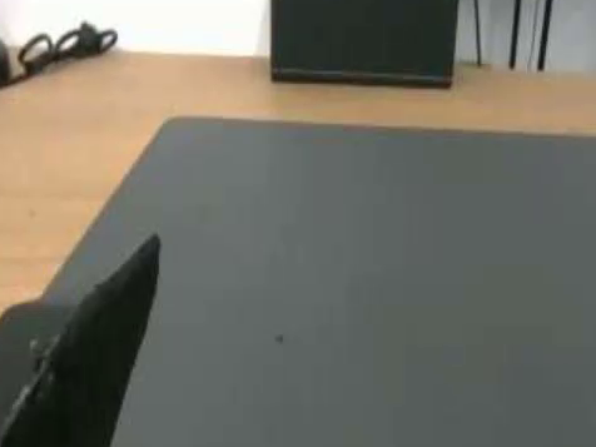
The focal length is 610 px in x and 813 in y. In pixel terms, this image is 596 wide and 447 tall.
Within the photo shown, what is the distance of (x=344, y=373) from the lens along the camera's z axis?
248 mm

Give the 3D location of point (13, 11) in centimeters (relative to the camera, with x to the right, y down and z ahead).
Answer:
(-35.3, -19.7, 79.7)

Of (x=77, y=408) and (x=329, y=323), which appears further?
(x=329, y=323)

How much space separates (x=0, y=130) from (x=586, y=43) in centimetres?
304.8

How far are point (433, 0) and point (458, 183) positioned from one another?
0.275 metres

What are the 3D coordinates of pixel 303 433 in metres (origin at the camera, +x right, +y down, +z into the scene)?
(0.002, 0.057, 0.218)

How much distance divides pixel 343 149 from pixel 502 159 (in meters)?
0.124

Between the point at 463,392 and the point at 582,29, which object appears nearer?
the point at 463,392

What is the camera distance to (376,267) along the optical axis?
32.2cm

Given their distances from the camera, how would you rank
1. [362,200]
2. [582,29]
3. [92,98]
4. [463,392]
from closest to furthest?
[463,392] < [362,200] < [92,98] < [582,29]

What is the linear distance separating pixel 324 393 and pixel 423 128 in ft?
1.092

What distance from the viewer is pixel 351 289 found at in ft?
0.998

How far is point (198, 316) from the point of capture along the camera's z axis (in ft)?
0.916

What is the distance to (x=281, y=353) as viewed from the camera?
259 millimetres

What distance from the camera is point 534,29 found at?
2.910 m

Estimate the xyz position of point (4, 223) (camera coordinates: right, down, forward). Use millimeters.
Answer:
(-164, 1, 354)

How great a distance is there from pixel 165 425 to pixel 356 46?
502mm

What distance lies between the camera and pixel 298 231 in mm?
358

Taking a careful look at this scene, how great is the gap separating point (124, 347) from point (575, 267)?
0.280m

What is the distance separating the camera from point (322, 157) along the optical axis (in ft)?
1.522

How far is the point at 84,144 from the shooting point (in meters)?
0.483

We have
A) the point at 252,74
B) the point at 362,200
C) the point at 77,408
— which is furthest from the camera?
the point at 252,74

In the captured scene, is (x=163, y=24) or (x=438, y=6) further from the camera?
(x=163, y=24)
